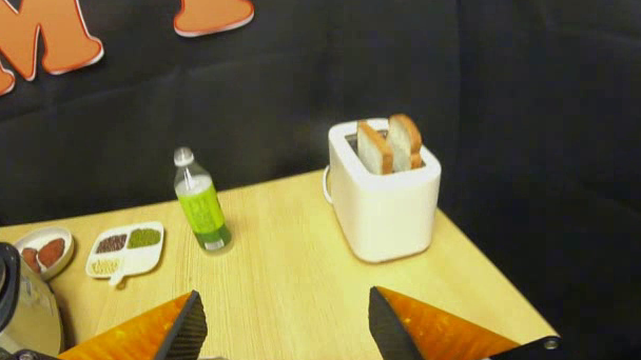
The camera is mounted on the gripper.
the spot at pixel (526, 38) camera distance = 54 centimeters
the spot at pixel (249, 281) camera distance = 50 centimeters
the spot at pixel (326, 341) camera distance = 38 centimeters
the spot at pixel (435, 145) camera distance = 87 centimeters
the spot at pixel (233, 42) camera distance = 61 centimeters
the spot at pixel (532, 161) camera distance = 65 centimeters
